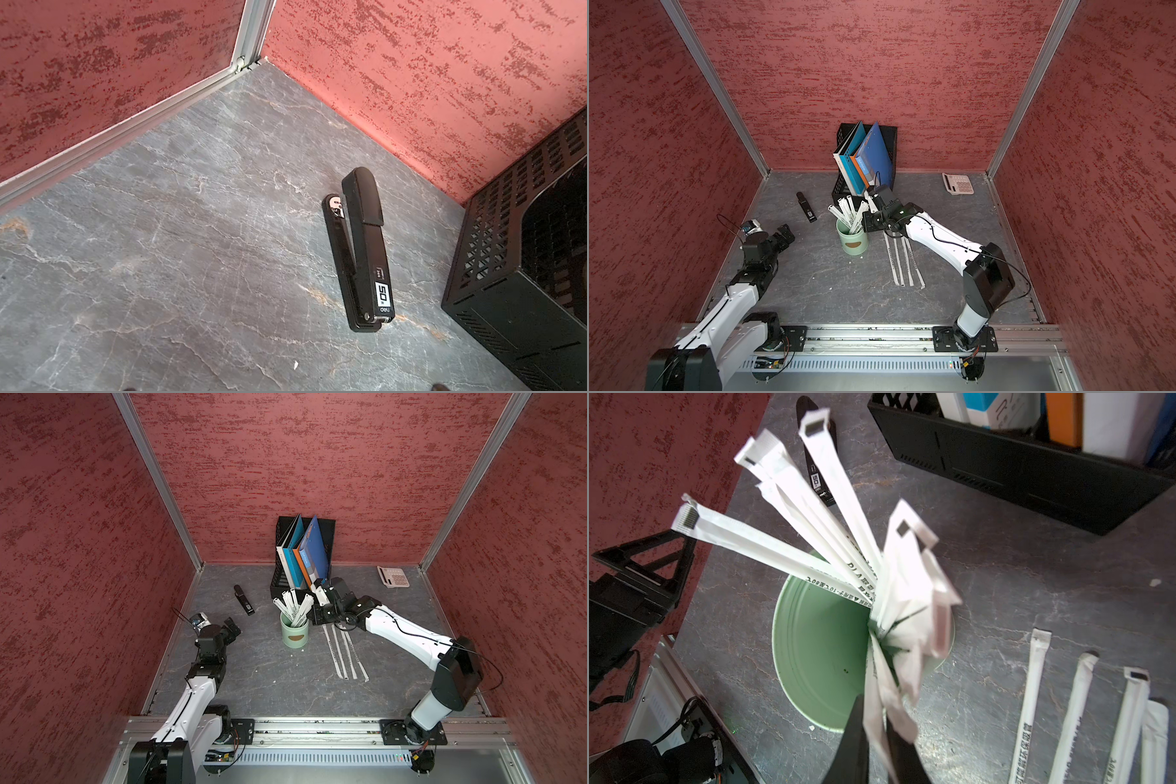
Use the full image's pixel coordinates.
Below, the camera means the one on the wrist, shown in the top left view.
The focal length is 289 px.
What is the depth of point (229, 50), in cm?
47.5
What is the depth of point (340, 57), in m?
0.454
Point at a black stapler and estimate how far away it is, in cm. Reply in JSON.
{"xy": [365, 250], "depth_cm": 26.4}
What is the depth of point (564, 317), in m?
0.258
